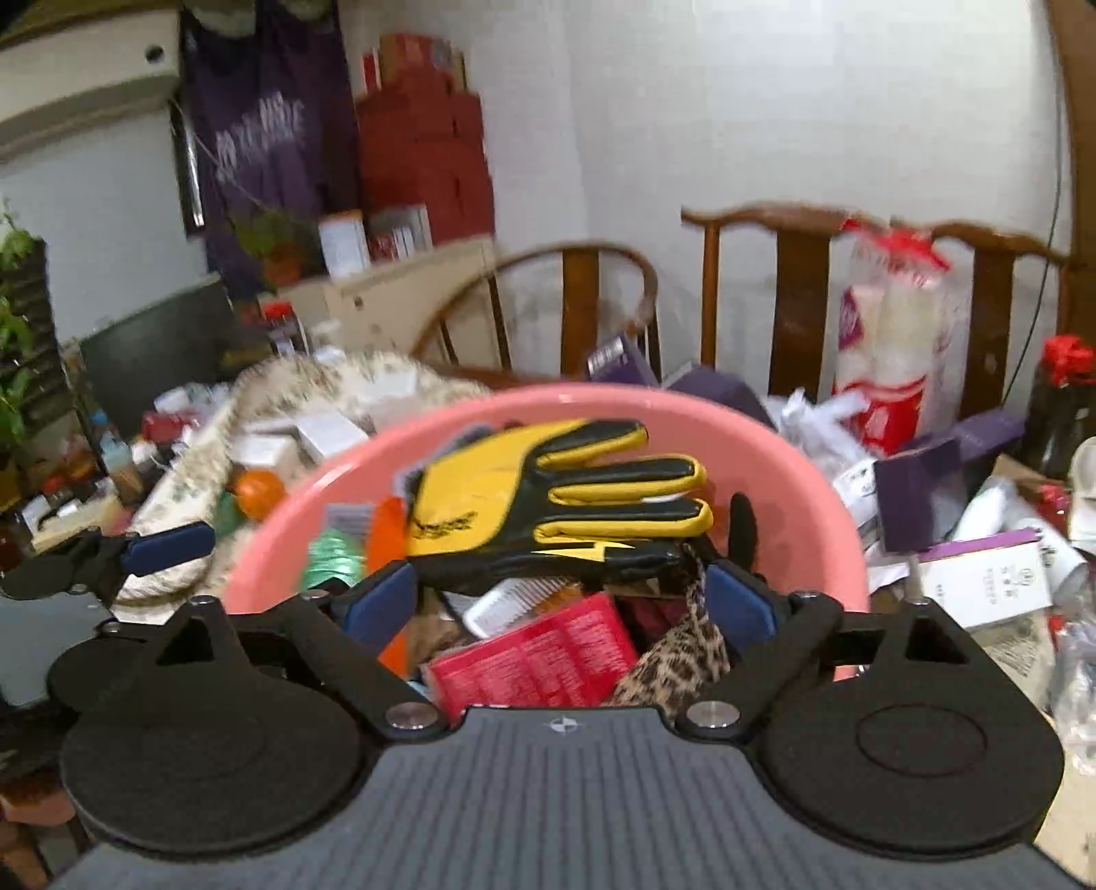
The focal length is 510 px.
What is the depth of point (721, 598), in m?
0.121
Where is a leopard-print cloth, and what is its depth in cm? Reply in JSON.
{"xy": [684, 650], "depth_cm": 20.5}
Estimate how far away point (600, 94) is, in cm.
120.5
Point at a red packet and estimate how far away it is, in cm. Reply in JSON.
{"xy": [542, 658], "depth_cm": 21.4}
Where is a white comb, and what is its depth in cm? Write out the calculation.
Position in the image: (507, 603)
Opposite edges: (468, 629), (544, 577)
Size in the image = sqrt((544 - 468)^2 + (629 - 577)^2) = 92 px
True size ≈ 4.6 cm
Depth = focal length * true size / size in the image = 510 * 4.6 / 92 = 25.5 cm
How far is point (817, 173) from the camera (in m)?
1.010
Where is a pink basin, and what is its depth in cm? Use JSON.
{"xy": [787, 465], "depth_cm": 28.3}
